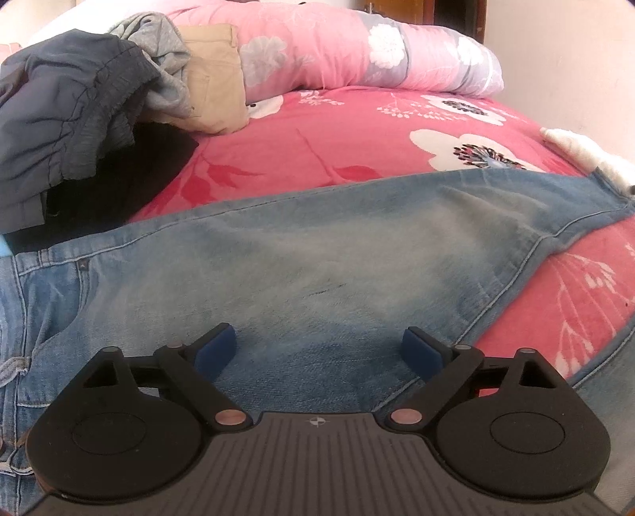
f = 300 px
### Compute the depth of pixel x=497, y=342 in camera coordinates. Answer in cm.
15

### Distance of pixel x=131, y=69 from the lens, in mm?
212

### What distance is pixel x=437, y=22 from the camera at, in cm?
192

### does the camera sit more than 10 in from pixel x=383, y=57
yes

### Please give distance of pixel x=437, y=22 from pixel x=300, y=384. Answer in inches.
122

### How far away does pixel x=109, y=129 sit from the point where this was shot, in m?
0.21

